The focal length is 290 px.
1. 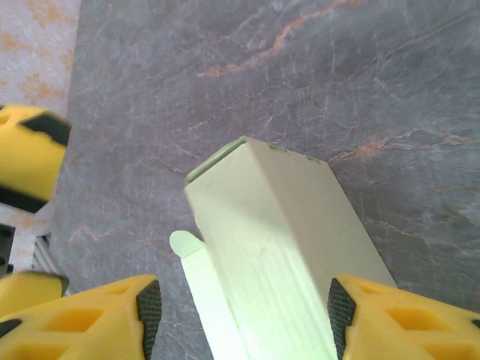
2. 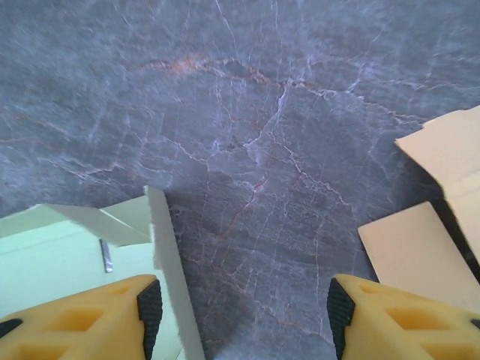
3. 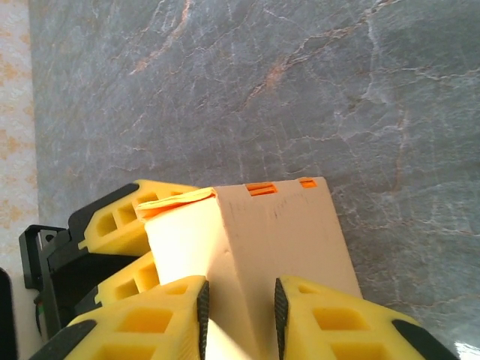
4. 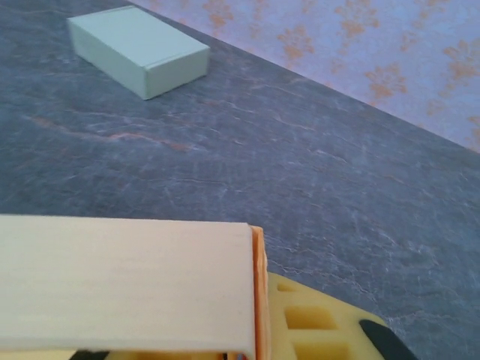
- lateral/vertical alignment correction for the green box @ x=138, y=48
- Left by 12.4 centimetres, then up by 5.8 centimetres.
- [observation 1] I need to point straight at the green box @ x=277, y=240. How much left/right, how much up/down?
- Right by 1.3 centimetres, then up by 0.3 centimetres.
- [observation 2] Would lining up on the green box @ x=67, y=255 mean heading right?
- No.
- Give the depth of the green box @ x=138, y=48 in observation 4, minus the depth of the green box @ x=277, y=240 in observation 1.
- 23.4 centimetres.
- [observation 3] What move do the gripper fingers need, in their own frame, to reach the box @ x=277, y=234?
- Right by 1.3 centimetres, then up by 0.6 centimetres, then forward by 2.0 centimetres.
